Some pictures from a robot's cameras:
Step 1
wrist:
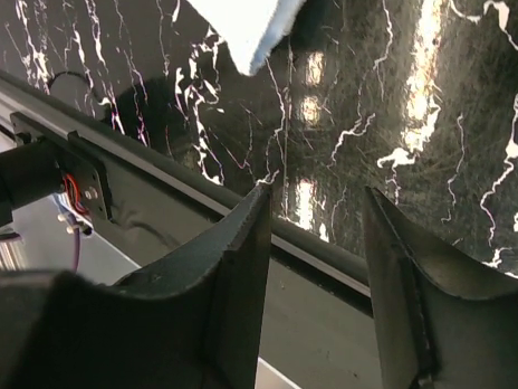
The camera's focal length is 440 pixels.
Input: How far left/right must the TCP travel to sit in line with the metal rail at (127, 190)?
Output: Approximately 18.8cm to the left.
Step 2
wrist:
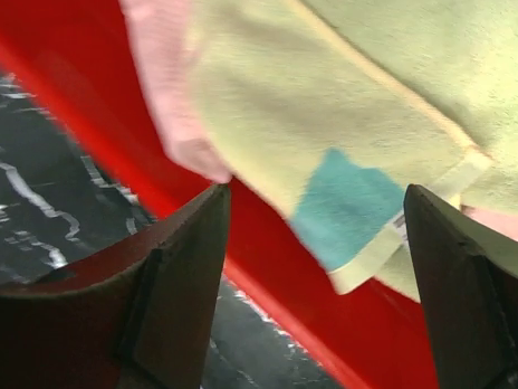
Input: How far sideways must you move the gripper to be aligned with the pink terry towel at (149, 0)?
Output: It comes to 9.9cm to the left.
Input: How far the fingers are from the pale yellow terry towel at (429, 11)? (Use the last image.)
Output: Looks like 10.6cm.
